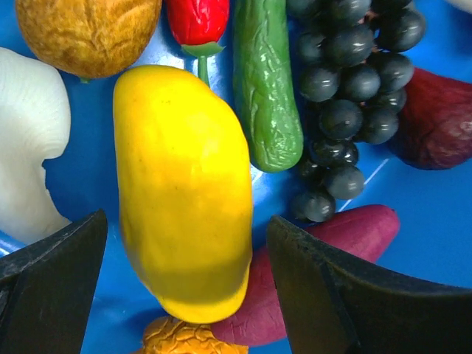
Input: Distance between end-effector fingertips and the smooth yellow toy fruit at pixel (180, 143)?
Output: 46mm.
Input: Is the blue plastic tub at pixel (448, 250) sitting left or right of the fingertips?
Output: Right.
